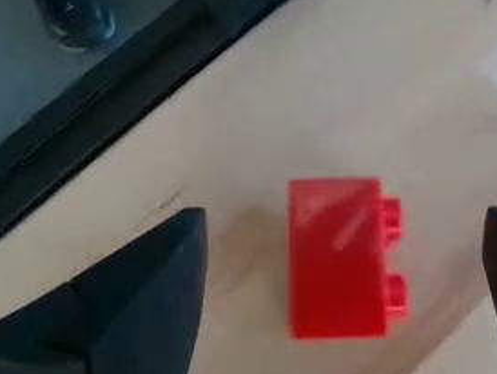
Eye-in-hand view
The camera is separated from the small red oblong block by 0.121 metres.
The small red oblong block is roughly 0.021 metres across.
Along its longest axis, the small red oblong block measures 0.032 metres.
